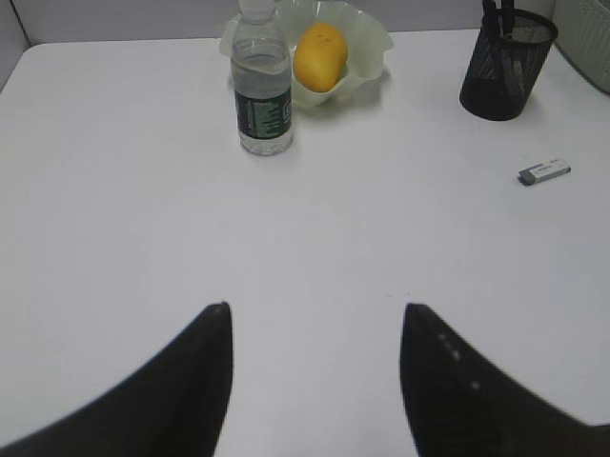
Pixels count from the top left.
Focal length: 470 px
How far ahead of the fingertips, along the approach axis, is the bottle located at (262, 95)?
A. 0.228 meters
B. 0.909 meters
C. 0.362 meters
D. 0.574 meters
C
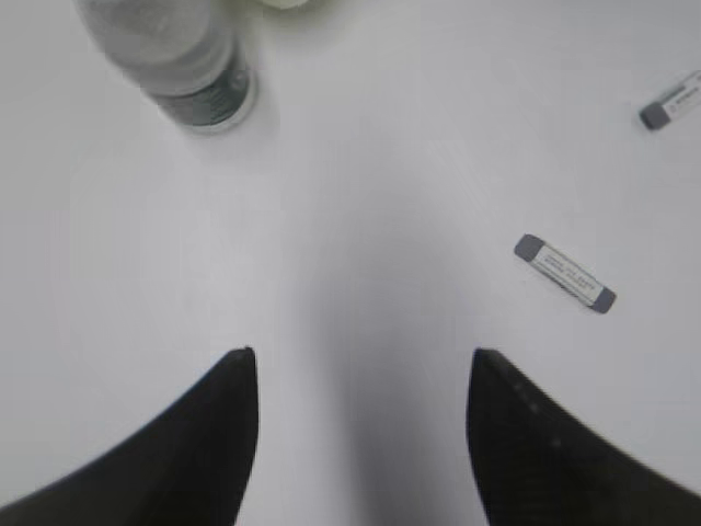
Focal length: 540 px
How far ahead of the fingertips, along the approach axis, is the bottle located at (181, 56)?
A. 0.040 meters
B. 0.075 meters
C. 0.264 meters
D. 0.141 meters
D
